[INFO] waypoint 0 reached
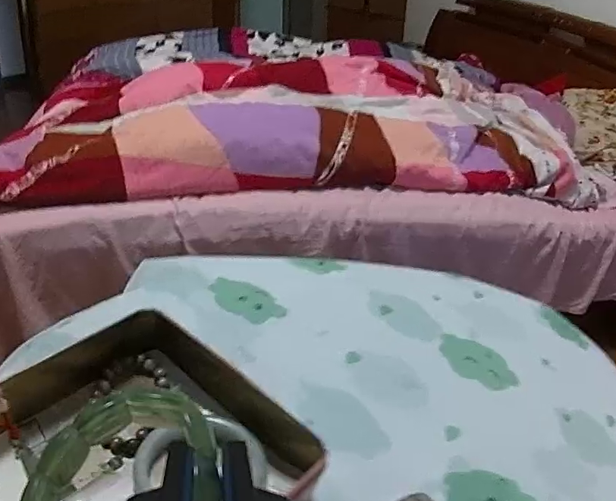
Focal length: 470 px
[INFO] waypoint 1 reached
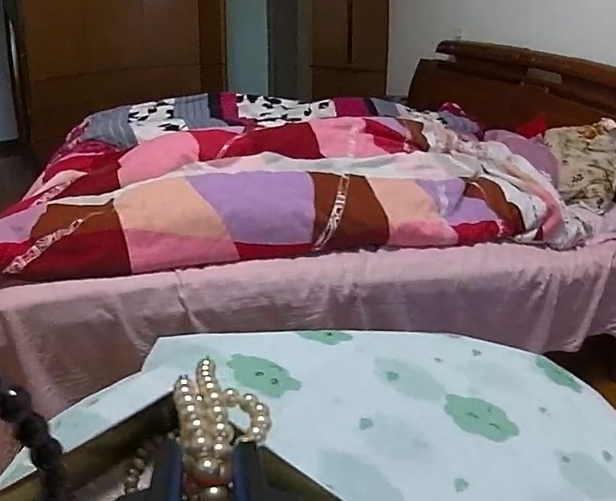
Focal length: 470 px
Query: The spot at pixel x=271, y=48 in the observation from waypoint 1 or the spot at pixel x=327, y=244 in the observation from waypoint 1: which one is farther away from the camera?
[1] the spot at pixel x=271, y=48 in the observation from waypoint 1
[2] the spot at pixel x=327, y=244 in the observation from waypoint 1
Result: [1] the spot at pixel x=271, y=48 in the observation from waypoint 1
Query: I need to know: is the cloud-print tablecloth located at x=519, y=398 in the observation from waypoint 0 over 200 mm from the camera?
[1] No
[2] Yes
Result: [2] Yes
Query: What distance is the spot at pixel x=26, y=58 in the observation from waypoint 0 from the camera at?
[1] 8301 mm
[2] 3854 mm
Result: [2] 3854 mm
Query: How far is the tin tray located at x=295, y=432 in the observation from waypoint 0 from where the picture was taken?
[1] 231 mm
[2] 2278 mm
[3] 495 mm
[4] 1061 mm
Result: [1] 231 mm
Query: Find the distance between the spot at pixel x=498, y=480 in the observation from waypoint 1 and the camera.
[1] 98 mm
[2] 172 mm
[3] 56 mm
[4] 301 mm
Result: [4] 301 mm
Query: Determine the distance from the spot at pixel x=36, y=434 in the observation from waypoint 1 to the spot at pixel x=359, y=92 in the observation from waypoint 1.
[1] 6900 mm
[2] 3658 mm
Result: [2] 3658 mm
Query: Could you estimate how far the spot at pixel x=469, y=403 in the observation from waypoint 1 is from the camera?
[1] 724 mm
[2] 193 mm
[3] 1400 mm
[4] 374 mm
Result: [4] 374 mm
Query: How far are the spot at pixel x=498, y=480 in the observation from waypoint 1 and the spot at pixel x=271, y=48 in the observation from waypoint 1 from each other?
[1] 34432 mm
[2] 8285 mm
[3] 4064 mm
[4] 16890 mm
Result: [3] 4064 mm
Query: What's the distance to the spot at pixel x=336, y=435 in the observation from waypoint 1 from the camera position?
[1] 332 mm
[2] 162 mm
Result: [1] 332 mm
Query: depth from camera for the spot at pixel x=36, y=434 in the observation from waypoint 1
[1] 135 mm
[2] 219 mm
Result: [1] 135 mm
